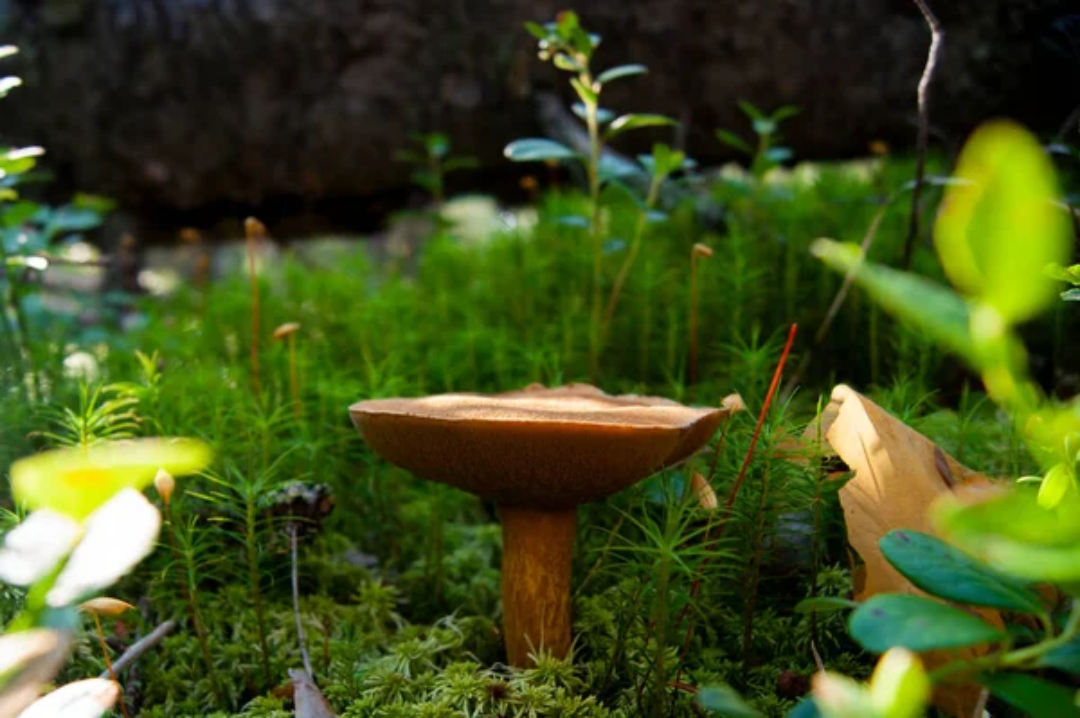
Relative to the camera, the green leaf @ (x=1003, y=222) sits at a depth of 18.2 cm.
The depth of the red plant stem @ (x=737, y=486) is 29.5 cm.
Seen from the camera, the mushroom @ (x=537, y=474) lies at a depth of 28.2 cm.
